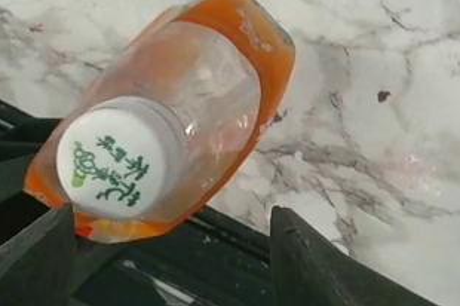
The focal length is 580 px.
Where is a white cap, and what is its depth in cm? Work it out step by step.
Location: (123, 149)
Opposite edges: (57, 158), (186, 158)
Apparent size = 186 - 57 = 129 px
Actual size ~ 3.3 cm
Depth = focal length * actual size / apparent size = 580 * 3.3 / 129 = 14.8 cm
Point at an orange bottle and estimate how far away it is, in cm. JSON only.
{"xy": [166, 125], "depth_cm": 14.9}
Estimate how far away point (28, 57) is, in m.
0.51
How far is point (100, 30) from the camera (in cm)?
48.2
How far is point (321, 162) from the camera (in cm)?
44.3
